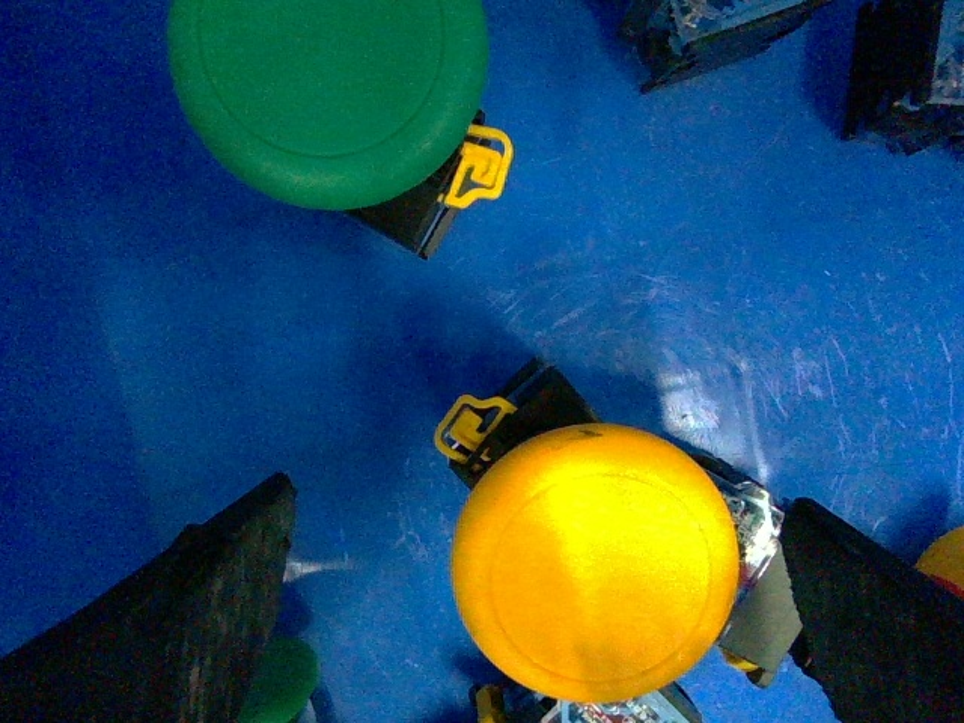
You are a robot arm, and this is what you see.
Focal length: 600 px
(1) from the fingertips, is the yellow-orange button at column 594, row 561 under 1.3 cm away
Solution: No
